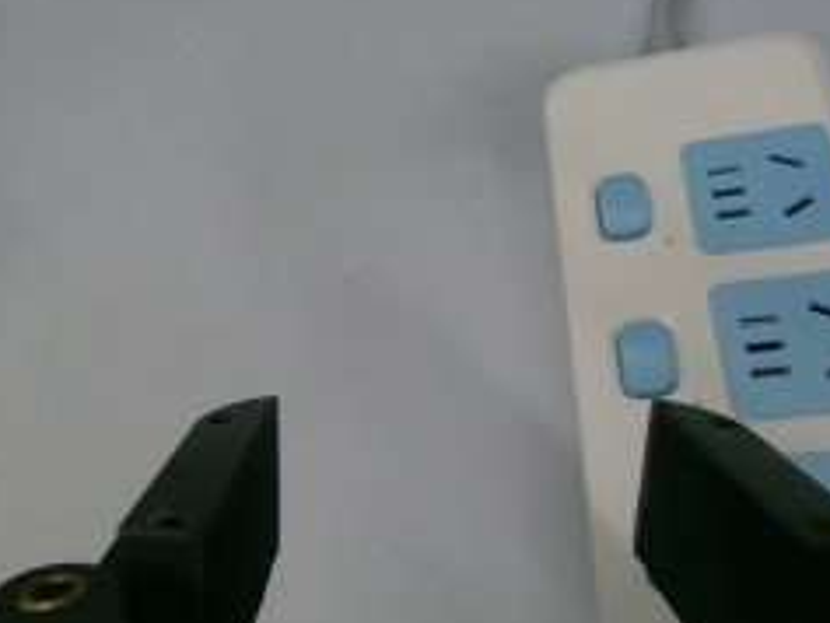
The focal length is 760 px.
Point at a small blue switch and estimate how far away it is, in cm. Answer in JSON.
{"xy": [646, 337], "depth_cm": 17.0}
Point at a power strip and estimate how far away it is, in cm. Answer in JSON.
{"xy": [733, 292], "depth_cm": 17.0}
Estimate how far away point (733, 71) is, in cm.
19.5
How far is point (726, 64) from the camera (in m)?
0.196
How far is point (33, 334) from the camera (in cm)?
25.9
